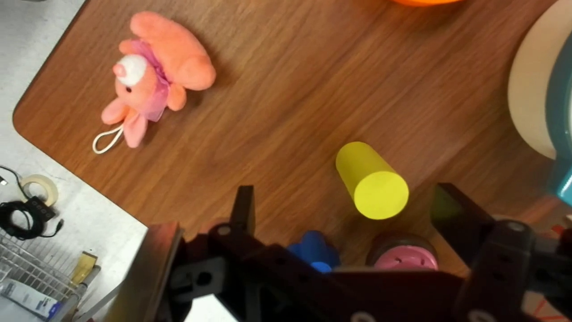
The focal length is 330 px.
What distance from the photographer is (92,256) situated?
1.140 m

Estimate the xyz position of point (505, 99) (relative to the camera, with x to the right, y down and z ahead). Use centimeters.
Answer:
(15.2, -4.2, 22.6)

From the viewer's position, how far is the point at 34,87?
22.3 centimetres

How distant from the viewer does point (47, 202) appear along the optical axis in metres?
1.060

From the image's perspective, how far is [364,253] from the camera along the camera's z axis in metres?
0.266

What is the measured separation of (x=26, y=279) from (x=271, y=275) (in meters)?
1.291

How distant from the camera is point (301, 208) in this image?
254 millimetres

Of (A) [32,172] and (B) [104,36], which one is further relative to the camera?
(A) [32,172]

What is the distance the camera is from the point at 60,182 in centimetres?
105.2

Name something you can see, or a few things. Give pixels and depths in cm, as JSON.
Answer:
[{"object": "yellow cylinder", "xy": [371, 179], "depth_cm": 17.6}, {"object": "pot", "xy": [529, 90], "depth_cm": 19.2}]

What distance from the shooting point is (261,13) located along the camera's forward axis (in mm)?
208

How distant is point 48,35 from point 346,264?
1.049m

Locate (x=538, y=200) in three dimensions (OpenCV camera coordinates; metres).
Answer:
(0.192, 0.030, 0.249)

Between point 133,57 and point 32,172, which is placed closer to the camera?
point 133,57

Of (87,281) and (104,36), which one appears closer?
(104,36)

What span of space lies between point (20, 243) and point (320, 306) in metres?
1.385

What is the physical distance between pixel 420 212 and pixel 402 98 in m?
0.091

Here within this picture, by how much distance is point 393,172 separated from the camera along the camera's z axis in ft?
0.575
